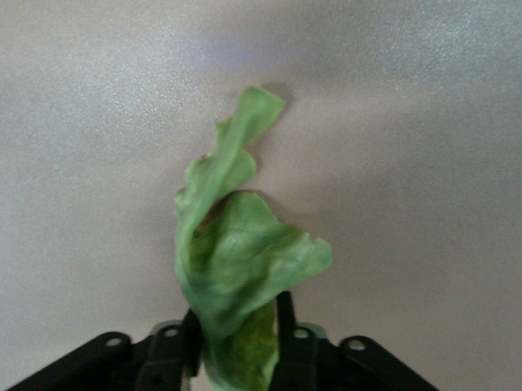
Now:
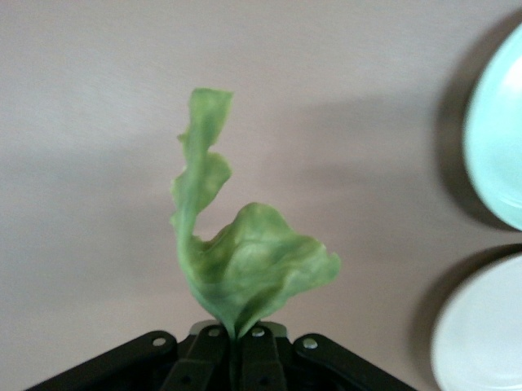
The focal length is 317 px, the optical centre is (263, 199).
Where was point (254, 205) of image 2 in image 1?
moved
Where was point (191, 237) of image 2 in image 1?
moved
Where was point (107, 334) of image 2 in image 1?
out of view
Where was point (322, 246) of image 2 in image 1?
moved
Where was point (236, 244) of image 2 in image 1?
moved
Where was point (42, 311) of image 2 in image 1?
out of view
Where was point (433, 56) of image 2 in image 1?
out of view
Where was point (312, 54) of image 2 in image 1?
out of view
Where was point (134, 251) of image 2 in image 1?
out of view
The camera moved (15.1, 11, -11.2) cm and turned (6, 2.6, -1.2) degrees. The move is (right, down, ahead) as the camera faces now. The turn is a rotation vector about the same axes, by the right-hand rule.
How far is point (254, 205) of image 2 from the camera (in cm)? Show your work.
Same point in image 1: it moved, so can't triangulate
Depth by eye ≈ 12.5 cm
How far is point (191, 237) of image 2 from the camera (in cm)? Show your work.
Same point in image 1: it moved, so can't triangulate
Depth by eye ≈ 12.5 cm
